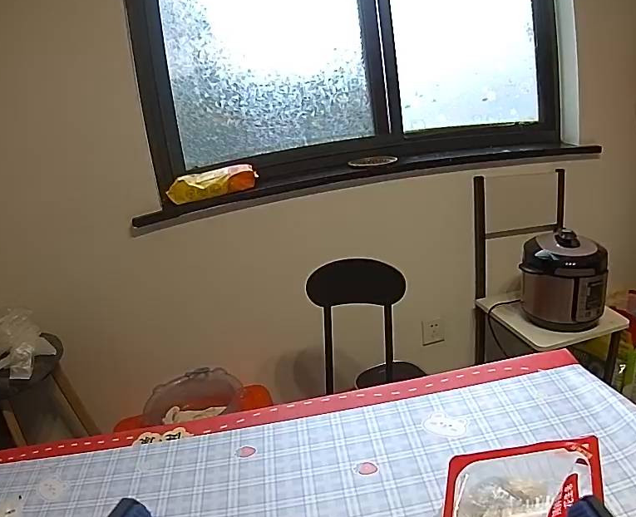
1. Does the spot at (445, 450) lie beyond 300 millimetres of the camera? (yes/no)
Yes.
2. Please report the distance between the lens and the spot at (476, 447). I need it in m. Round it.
0.63 metres.
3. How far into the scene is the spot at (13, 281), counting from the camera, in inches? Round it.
53 inches.
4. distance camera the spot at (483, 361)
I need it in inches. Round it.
72 inches.
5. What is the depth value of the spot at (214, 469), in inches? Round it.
26 inches.
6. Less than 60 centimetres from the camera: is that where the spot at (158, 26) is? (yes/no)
No.
